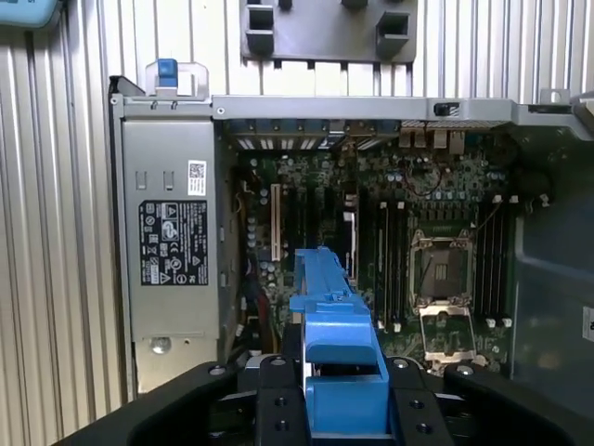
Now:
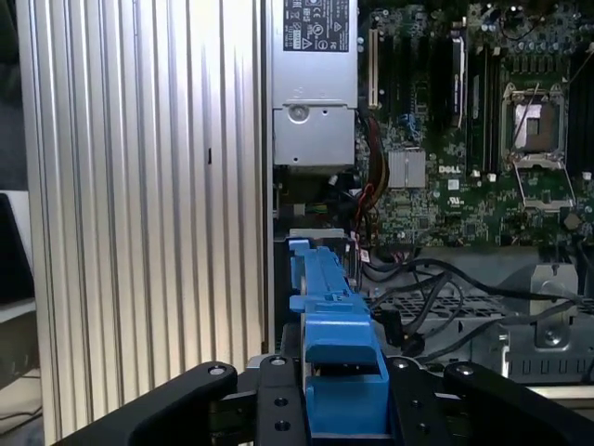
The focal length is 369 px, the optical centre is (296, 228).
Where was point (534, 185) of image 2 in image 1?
[442, 327]
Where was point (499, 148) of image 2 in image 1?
[407, 293]
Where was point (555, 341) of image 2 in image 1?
out of view
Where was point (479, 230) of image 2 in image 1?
hidden
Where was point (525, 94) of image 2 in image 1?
[433, 241]
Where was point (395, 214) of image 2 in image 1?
hidden
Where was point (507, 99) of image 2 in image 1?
[415, 246]
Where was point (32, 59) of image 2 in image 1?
out of view
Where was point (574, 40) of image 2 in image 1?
[482, 186]
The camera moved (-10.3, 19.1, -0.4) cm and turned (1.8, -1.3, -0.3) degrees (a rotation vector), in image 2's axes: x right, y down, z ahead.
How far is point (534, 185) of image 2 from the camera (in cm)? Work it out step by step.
In image 1: (442, 327)
Lens distortion: small
With the camera's turn undone = (442, 327) rotated by (-1.8, 1.3, 0.3) degrees = (453, 341)
Disparity in y = 341 - 185 = 156 px
Pixels from centre = 341 - 228 = 113 px
Depth = (focal length * move down - pixels from centre * move ahead) / disparity = (369 * 19.1 - 113 * (-0.4)) / 156 = (7047.9 - (-45.2)) / 156 = 7093.1 / 156 = 45.5 cm
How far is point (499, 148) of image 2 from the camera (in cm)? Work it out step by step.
In image 1: (407, 293)
Lens distortion: small
With the camera's turn undone = (407, 293) rotated by (-1.8, 1.3, 0.3) degrees = (417, 306)
Disparity in y = 306 - 148 = 158 px
Pixels from centre = 306 - 228 = 78 px
Depth = (focal length * move down - pixels from centre * move ahead) / disparity = (369 * 19.1 - 78 * (-0.4)) / 158 = (7047.9 - (-31.2)) / 158 = 7079.1 / 158 = 44.8 cm
